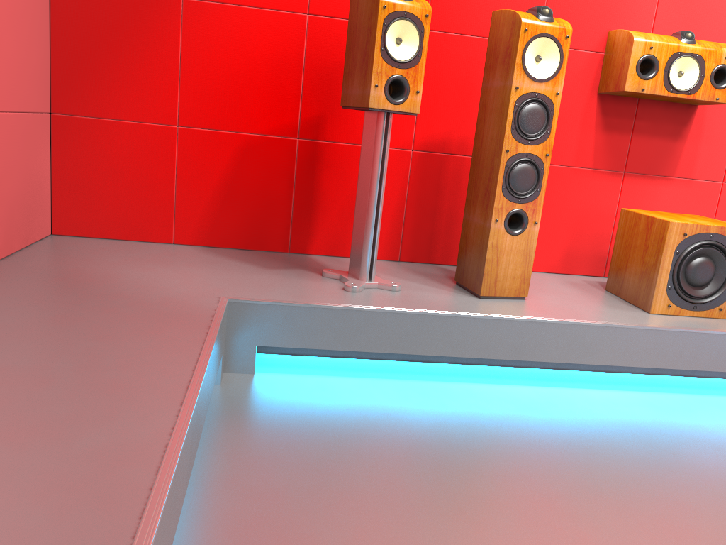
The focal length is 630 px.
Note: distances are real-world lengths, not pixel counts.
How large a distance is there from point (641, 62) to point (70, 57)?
7.52 ft

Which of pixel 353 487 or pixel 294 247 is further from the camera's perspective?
pixel 294 247

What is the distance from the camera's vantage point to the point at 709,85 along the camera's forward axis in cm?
261

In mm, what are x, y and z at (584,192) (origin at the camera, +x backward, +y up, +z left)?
(-2896, 367, -1020)

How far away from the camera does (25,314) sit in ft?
5.50

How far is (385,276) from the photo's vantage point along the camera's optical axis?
255 centimetres

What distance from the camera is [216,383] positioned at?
1961 millimetres

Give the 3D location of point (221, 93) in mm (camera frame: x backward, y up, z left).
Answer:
(-2604, 741, 586)

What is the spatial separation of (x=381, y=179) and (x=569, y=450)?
1.10 metres

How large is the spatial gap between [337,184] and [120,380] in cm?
159

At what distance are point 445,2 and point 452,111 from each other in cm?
44

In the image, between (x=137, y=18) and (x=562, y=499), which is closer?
(x=562, y=499)

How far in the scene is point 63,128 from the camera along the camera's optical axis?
2560mm

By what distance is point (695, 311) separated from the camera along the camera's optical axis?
2417 mm

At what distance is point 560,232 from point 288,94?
138 cm

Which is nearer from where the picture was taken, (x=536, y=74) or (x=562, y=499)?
(x=562, y=499)

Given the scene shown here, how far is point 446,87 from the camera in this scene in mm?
2707

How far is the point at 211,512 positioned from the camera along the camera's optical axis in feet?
4.39

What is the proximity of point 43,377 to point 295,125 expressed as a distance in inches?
64.5

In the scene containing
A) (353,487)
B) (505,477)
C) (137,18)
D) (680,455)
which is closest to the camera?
(353,487)

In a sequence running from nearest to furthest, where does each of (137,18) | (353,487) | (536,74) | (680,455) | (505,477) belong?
(353,487) < (505,477) < (680,455) < (536,74) < (137,18)

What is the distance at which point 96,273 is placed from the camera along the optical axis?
2.14 m

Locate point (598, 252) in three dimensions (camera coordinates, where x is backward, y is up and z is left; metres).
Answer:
(-2.97, 0.10, -1.11)
